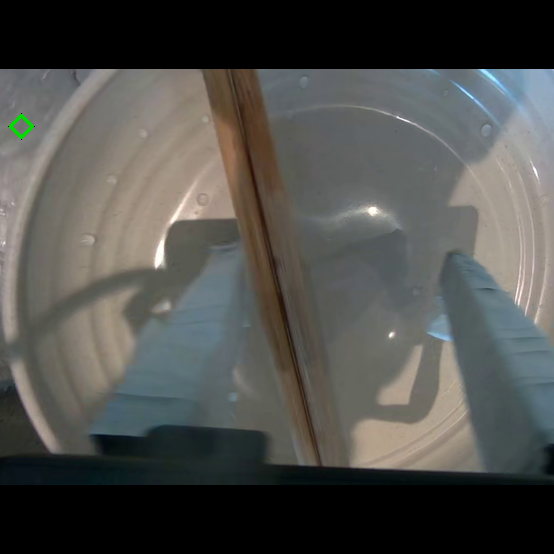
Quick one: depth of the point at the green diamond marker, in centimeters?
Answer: approximately 31.3 centimeters
